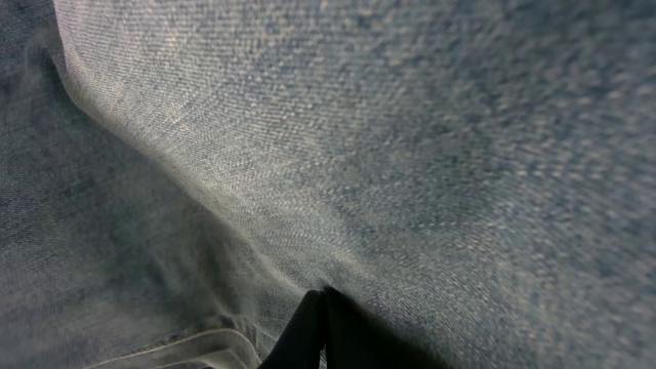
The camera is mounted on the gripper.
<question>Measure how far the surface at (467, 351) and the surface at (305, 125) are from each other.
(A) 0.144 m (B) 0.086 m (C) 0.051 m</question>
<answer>C</answer>
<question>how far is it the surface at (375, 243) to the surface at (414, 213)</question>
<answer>0.012 m.</answer>
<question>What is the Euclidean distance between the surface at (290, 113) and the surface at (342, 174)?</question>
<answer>0.015 m.</answer>
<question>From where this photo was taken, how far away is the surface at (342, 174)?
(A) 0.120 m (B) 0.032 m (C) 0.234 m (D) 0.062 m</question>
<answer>D</answer>
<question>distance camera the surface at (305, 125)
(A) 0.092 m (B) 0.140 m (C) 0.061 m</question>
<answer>C</answer>
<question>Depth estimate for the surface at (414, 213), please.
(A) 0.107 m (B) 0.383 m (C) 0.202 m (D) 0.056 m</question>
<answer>D</answer>
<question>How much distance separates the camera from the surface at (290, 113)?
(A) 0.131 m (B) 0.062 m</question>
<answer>B</answer>
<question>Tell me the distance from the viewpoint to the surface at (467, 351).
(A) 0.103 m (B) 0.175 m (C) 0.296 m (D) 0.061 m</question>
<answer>D</answer>
